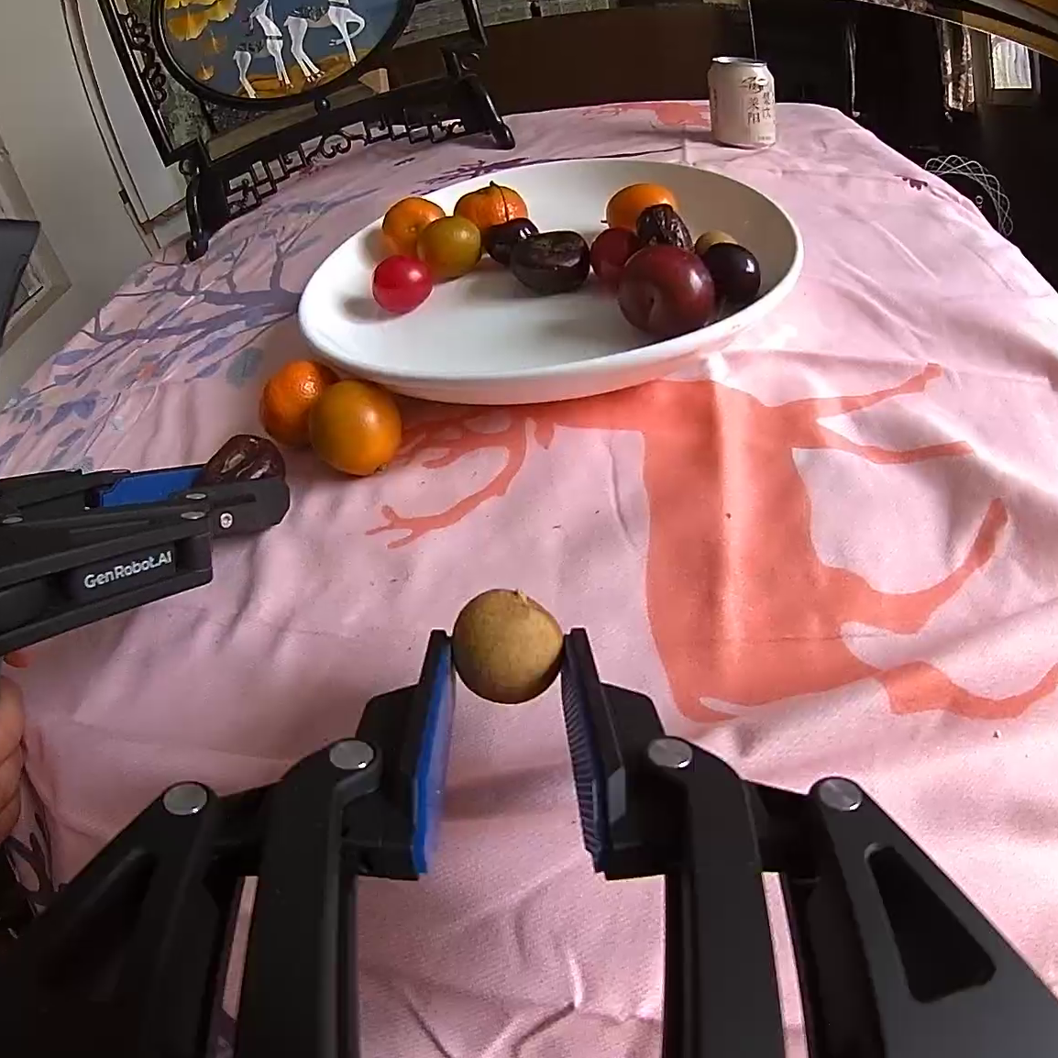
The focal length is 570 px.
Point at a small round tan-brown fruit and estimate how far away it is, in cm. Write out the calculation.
Location: (507, 641)
Endpoints: (506, 589), (506, 703)
Span in pixels = 703 - 589 = 114 px
Actual span: about 2.4 cm
Depth = focal length * actual span / span in pixels = 570 * 2.4 / 114 = 12.0 cm
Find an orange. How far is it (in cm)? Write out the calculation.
Location: (354, 417)
Endpoints: (355, 380), (355, 475)
Span in pixels = 475 - 380 = 95 px
Actual span: about 3.6 cm
Depth = focal length * actual span / span in pixels = 570 * 3.6 / 95 = 21.6 cm
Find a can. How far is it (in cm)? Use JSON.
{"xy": [741, 86], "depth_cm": 37.7}
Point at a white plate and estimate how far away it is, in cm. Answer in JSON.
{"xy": [481, 338], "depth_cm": 25.4}
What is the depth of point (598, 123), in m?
0.543
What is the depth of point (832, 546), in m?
0.153
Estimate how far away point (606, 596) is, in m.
0.163
